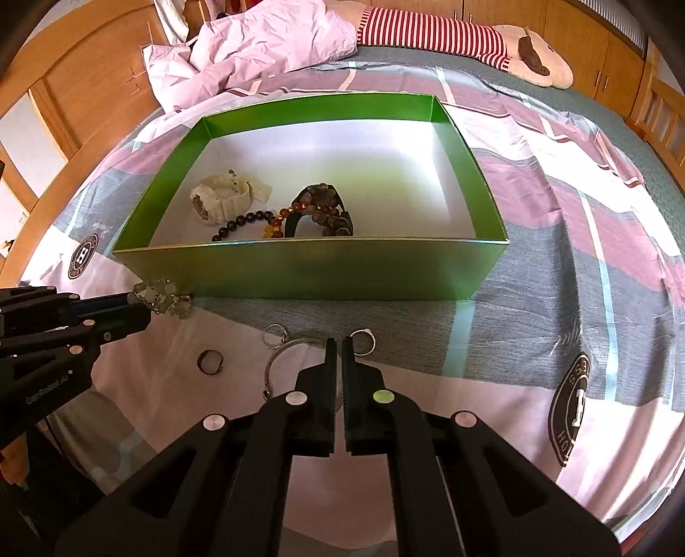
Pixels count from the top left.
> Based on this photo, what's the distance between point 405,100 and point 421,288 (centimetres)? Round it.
approx 20 cm
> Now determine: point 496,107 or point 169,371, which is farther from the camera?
Point 496,107 is further.
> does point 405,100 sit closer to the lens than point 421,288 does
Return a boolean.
False
